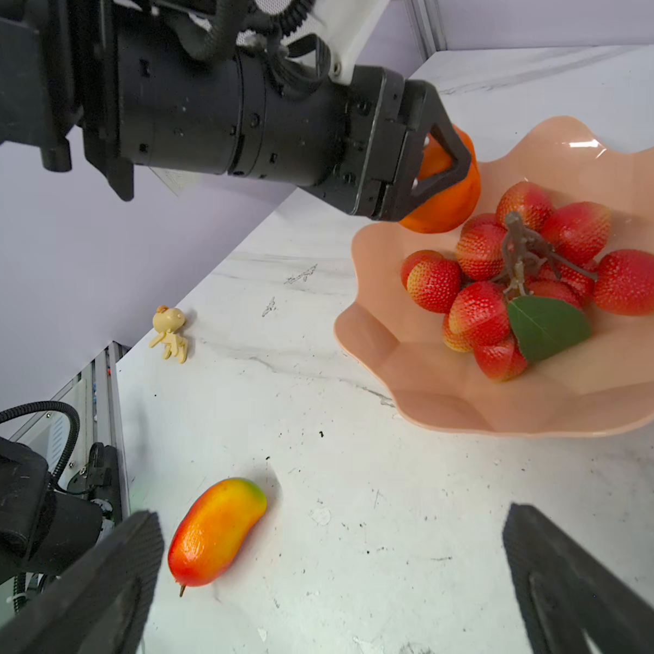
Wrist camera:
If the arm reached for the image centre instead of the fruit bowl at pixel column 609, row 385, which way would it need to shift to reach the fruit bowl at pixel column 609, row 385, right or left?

Right.

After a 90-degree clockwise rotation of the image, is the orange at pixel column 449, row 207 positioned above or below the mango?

Below.

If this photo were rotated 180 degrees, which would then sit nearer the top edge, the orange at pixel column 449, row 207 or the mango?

The mango.

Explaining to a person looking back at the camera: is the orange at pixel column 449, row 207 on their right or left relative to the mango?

Left.

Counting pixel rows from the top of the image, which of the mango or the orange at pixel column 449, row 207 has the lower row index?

The orange.

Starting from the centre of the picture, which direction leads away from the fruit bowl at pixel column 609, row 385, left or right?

Left.

